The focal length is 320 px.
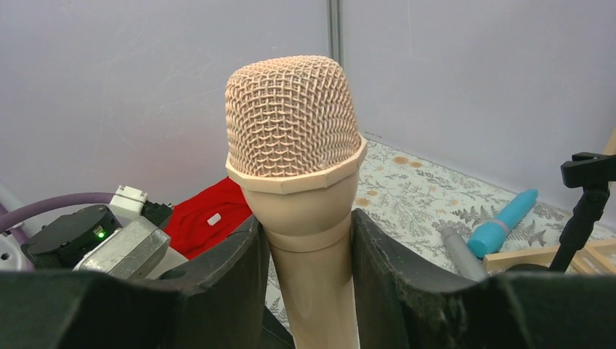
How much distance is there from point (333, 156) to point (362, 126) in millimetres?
857

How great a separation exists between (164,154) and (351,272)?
25.70 inches

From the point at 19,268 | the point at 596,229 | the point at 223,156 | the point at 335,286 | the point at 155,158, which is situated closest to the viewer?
the point at 335,286

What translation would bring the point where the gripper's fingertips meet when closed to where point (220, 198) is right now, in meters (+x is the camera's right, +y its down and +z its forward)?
(-0.193, 0.026, 0.521)

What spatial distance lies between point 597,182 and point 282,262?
1.243 ft

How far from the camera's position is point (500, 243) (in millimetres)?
497

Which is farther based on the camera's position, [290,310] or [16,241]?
[16,241]

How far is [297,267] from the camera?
123 mm

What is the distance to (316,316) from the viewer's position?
5.32 inches

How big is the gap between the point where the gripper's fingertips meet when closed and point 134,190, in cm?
11.9

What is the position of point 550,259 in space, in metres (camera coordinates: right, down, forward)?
(0.377, 0.127, 0.488)

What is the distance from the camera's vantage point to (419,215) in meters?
0.614

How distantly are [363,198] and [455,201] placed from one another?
0.611 feet

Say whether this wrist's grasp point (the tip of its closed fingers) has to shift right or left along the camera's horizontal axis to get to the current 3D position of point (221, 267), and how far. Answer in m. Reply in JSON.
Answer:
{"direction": "left", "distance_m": 0.023}

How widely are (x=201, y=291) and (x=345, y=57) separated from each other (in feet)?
2.940

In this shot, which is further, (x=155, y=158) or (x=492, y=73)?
(x=155, y=158)

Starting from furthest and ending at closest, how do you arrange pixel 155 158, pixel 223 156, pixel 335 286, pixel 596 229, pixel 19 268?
1. pixel 223 156
2. pixel 155 158
3. pixel 596 229
4. pixel 19 268
5. pixel 335 286

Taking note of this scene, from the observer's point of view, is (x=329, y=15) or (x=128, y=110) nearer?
(x=128, y=110)

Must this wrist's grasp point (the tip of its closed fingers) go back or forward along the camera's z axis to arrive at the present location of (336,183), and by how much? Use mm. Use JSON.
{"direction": "back", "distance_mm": 48}

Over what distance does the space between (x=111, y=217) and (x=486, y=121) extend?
683 millimetres

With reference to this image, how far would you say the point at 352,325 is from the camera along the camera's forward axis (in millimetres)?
146

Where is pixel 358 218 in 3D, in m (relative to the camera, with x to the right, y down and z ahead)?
(0.020, 0.017, 0.130)

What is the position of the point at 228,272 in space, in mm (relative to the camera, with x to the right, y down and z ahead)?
(-22, 25, 82)

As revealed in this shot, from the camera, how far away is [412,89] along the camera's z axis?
755 millimetres

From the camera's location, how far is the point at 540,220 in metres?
0.576

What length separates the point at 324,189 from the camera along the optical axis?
0.100 metres

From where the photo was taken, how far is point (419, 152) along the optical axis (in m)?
0.812
